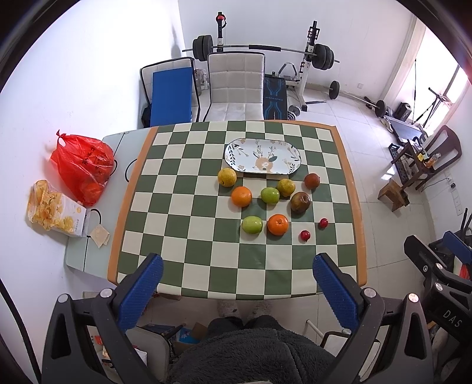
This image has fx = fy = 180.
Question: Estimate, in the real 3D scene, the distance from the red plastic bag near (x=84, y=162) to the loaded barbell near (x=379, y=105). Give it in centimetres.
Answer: Around 334.6 cm, point to point.

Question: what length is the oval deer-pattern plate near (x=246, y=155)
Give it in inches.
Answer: My estimate is 11.1 in.

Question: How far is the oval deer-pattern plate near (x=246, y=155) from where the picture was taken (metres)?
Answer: Around 0.655 m.

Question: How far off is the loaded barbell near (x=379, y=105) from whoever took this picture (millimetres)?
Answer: About 1842 mm from the camera.

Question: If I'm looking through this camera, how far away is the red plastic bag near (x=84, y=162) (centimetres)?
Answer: It's roughly 49.9 cm from the lens.

